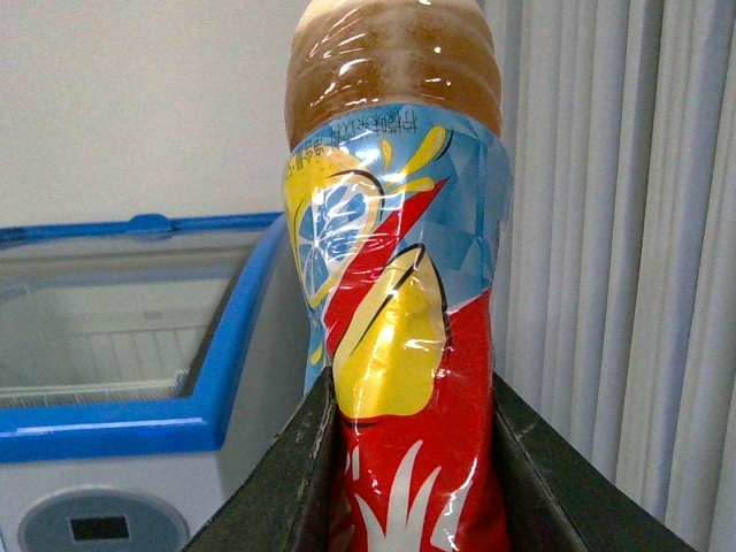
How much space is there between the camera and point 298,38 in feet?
0.333

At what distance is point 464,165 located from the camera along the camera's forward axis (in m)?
0.083

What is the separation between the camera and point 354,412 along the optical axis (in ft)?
0.246

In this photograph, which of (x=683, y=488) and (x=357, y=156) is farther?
(x=683, y=488)

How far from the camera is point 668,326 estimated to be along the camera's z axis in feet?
1.292

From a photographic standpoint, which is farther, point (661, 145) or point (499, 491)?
point (661, 145)

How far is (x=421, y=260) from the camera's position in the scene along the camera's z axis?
79mm

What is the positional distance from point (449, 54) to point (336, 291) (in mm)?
51

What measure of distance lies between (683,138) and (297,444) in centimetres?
41.6

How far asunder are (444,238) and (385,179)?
0.049 feet

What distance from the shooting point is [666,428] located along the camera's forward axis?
41.0 cm

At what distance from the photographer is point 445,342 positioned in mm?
76

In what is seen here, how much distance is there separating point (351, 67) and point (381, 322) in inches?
2.02

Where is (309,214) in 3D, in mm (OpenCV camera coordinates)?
(-11, -13, 88)

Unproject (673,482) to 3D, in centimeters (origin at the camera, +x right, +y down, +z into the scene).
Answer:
(27.4, 18.1, 40.8)

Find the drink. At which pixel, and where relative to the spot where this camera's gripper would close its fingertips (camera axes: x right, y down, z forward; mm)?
(397, 286), offset (-3, -22, -22)

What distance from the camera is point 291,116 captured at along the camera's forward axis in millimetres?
100

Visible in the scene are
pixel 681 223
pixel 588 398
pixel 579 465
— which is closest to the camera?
pixel 579 465
